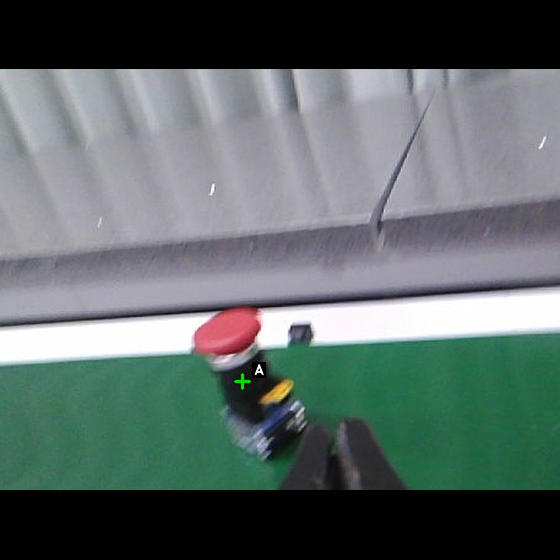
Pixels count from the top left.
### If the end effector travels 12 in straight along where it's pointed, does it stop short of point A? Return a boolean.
False

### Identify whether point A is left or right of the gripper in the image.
Left

